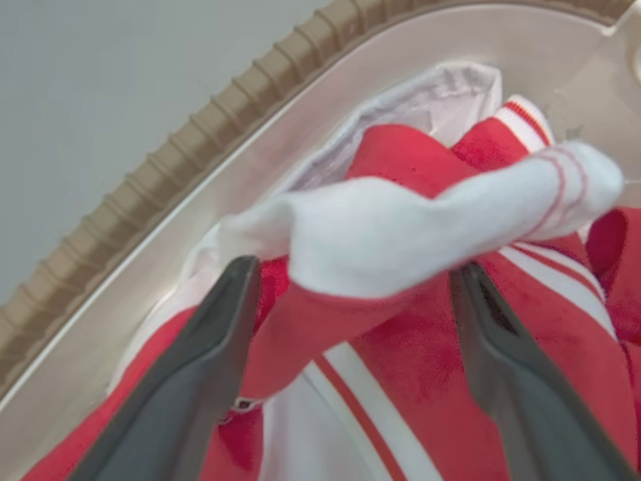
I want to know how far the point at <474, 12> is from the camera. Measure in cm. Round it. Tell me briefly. Close to 13 centimetres.
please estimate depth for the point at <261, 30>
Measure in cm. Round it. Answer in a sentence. I'd estimate 29 centimetres.
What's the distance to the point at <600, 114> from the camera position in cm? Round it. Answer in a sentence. That's 14 centimetres.
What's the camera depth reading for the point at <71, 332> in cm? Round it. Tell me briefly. 12 centimetres.
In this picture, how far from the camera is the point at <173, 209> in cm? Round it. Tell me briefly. Estimated at 12 centimetres.
